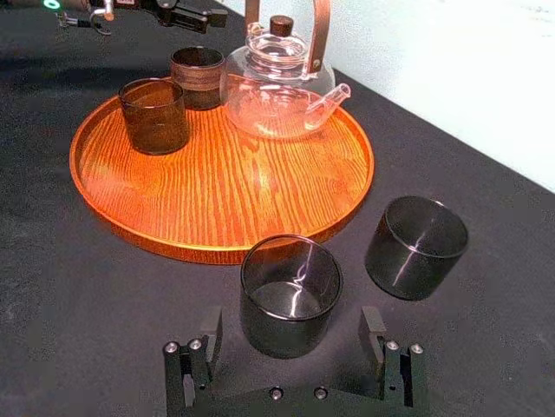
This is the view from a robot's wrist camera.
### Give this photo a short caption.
Robot gripper near a tea set

### Answer this for the image: the surface at 38,370 closer to the camera than the surface at 306,103?
Yes.

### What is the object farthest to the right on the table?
It is a dark, see-through glass cup.

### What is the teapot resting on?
The teapot is resting on a round wooden tray.

